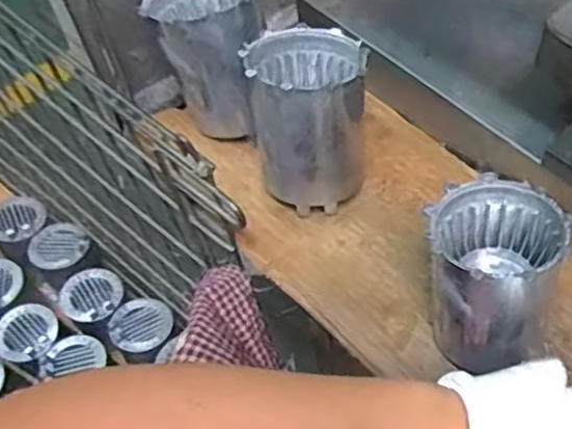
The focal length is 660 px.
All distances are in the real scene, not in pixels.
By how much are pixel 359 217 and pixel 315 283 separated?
2.98 inches

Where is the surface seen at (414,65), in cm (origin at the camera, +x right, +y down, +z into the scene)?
(12.1, -13.4, 60.7)

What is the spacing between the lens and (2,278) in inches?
42.67

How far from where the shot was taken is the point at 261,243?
0.560 meters

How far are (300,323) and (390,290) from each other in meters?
0.827

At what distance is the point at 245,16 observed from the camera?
0.564 m

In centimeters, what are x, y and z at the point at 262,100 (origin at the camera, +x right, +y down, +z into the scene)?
(-1.2, -8.4, 52.1)

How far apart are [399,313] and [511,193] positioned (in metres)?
0.132

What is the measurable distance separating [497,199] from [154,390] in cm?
26.5

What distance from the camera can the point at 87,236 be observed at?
111.0cm

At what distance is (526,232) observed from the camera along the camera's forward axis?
0.457 meters

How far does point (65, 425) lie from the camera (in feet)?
1.111

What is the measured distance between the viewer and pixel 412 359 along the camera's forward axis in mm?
492

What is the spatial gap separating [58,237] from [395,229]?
70.8 centimetres

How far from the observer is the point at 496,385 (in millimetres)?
374

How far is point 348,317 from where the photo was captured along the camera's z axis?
51.9 cm

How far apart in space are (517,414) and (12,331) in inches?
33.57

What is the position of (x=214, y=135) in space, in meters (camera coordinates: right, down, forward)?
(-0.057, -0.068, 0.630)
